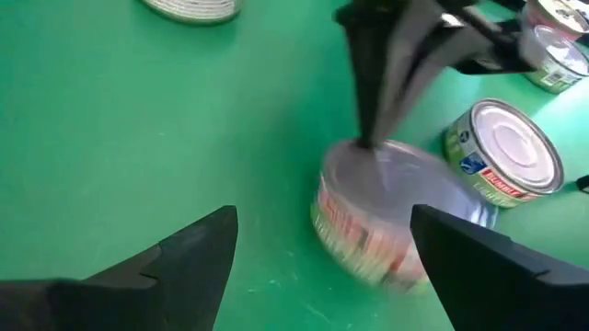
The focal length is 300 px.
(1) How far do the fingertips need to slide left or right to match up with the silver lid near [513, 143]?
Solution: That's 15.4cm to the right.
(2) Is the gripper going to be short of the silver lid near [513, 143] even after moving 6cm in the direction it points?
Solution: Yes.
